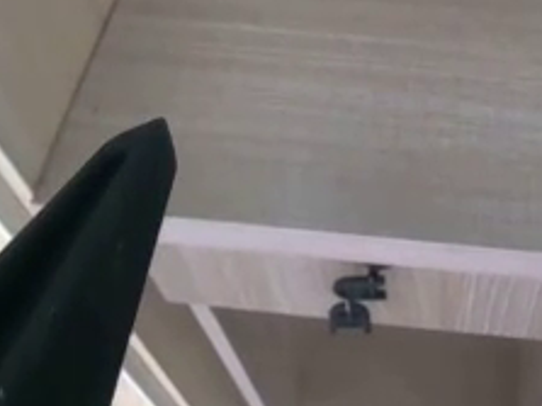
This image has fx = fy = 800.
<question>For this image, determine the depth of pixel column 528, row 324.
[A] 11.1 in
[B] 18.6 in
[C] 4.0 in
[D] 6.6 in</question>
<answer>B</answer>
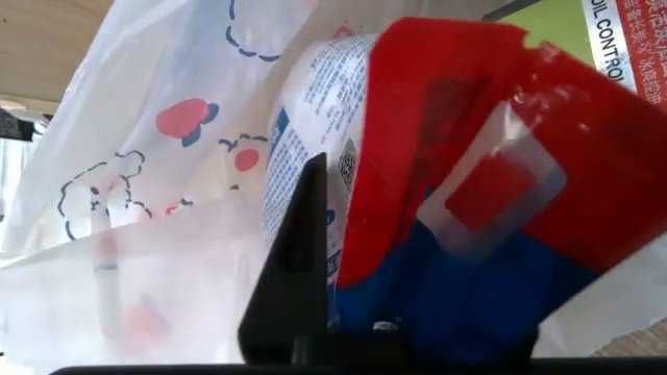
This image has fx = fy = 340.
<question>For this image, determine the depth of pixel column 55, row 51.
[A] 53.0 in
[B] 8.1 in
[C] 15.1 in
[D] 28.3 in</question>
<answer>C</answer>
